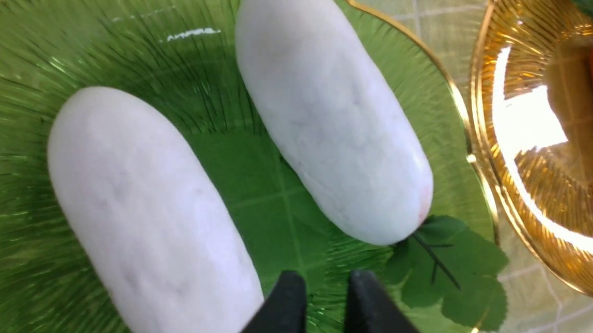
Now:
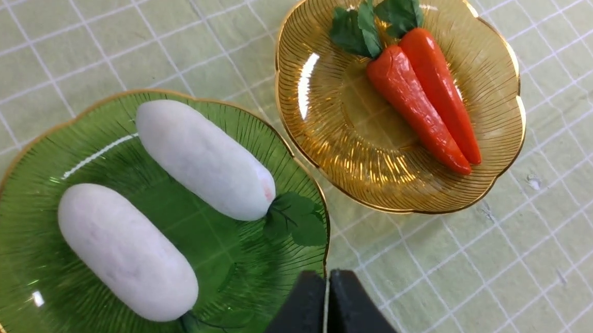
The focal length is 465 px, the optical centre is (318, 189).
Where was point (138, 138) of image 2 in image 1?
[228, 40]
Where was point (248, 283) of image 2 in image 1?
[321, 332]
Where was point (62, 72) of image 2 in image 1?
out of view
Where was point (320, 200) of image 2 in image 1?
[491, 246]
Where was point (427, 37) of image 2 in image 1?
out of view
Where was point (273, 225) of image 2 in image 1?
[404, 263]
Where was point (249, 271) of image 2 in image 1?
[327, 314]
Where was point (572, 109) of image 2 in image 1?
out of view
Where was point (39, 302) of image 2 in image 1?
out of view
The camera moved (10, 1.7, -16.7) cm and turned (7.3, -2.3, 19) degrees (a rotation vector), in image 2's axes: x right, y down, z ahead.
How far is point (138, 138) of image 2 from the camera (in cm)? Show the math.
Same point in image 1: (228, 40)
Lens distortion: small
Without the rotation = (228, 40) rotated by (-7.3, 2.3, -19) degrees = (217, 136)
Disparity in x = 217 - 138 = 79 px
Pixels from centre = 217 - 318 = -101 px
Depth = (focal length * move right - pixels from centre * move ahead) / disparity = (465 * 10 - (-101) * (-16.7)) / 79 = (4650 - 1686.7) / 79 = 2963.3 / 79 = 37.5 cm
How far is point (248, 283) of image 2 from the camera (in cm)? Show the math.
Same point in image 1: (321, 332)
Lens distortion: small
Without the rotation = (321, 332) rotated by (-7.3, 2.3, -19) degrees = (399, 387)
Disparity in x = 399 - 248 = 151 px
Pixels from centre = 399 - 318 = 81 px
Depth = (focal length * move right - pixels from centre * move ahead) / disparity = (465 * 10 - 81 * (-16.7)) / 151 = (4650 - (-1352.7)) / 151 = 6002.7 / 151 = 39.8 cm
